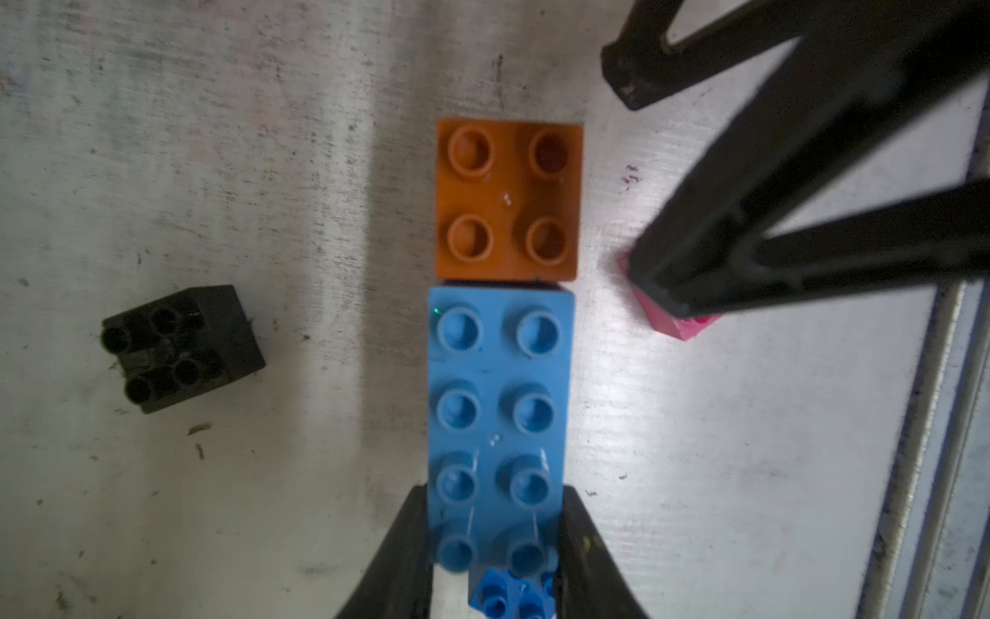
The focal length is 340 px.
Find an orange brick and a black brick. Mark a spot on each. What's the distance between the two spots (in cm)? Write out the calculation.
Orange brick: pixel (508, 198), depth ≈ 7.8 cm
Black brick: pixel (182, 349), depth ≈ 11.2 cm
Difference across the image ≈ 11.1 cm
Depth difference = 11.2 − 7.8 = 3.4 cm
Straight-line distance = √(difference across the image² + depth difference²) = √(11.1² + 3.4²) = 11.6 cm
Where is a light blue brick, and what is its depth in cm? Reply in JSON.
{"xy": [500, 385], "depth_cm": 8.1}
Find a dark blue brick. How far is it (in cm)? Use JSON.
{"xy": [509, 595], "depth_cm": 12.5}
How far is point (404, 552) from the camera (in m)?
0.070
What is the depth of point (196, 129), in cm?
12.1
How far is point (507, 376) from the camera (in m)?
0.081
